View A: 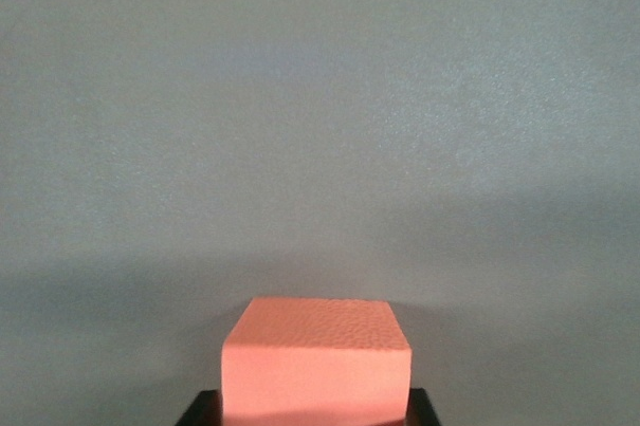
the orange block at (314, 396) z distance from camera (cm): 13.1
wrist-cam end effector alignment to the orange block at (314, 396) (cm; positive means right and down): (0.2, -1.8)
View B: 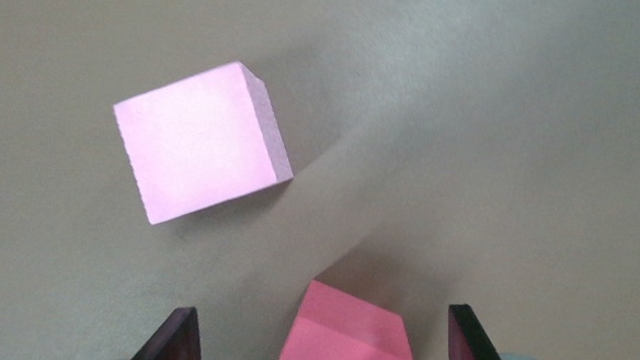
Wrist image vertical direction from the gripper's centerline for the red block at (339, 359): down
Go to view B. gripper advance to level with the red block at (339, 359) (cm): 3.0
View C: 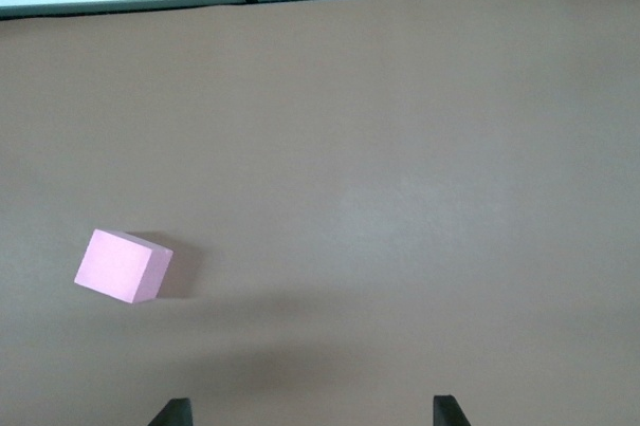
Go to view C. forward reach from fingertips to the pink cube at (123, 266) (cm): 25.4
